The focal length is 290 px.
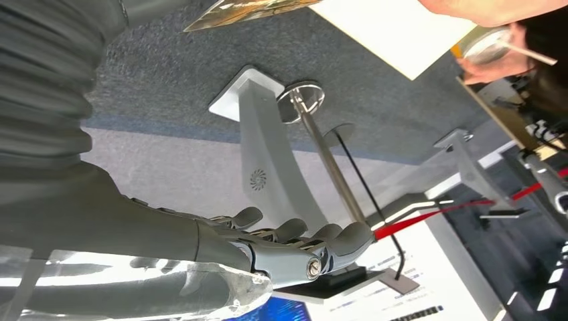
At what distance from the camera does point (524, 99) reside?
1662 mm

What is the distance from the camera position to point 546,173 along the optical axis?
1.52 meters

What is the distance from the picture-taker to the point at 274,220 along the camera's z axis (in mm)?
1221
